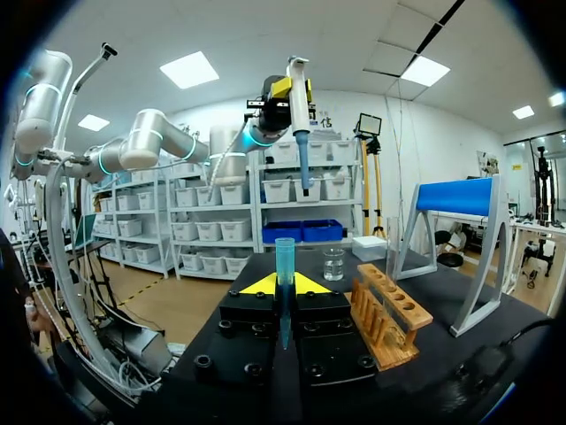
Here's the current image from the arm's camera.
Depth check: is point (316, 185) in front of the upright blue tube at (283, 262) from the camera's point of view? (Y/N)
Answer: N.
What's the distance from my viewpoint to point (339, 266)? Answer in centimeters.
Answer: 50 cm.
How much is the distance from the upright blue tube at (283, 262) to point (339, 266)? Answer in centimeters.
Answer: That's roughly 45 cm.
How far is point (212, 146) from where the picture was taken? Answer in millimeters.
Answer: The depth is 451 mm.
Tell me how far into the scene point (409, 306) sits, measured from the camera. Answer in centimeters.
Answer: Its depth is about 20 cm.
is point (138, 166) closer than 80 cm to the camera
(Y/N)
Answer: Y.
